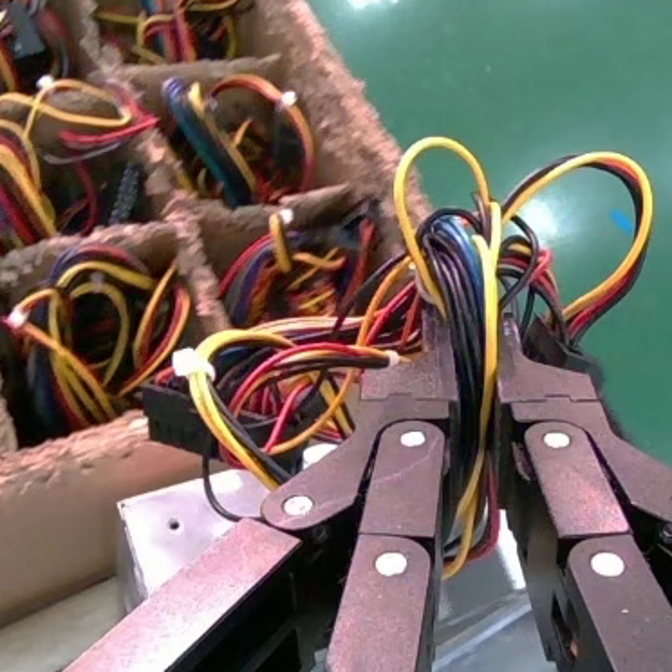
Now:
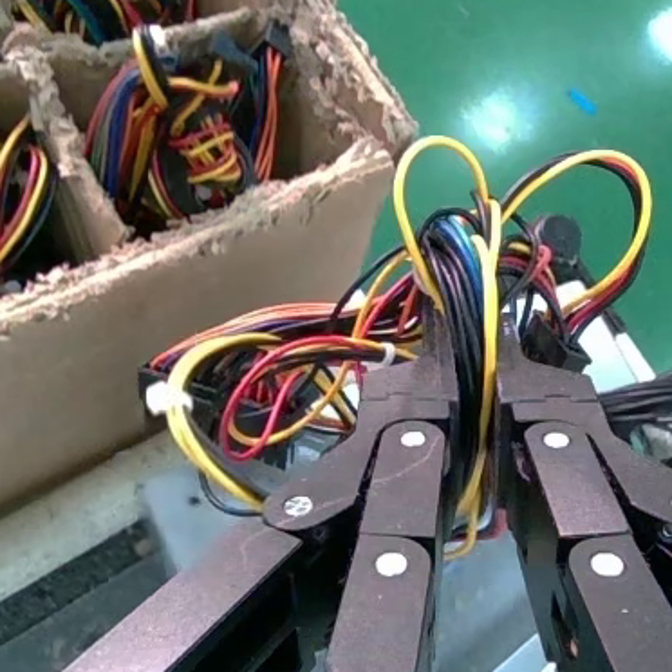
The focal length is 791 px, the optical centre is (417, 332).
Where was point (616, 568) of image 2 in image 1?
on the gripper
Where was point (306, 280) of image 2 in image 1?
hidden
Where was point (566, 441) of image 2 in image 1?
on the gripper
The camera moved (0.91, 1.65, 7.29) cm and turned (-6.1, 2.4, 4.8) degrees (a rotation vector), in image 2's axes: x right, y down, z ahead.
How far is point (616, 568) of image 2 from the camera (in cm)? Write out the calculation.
Match in image 1: it moves with the camera, so can't triangulate
Depth ≈ 8.7 cm
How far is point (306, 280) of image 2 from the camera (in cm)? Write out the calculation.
Match in image 1: hidden, so can't triangulate
Depth ≈ 31.1 cm
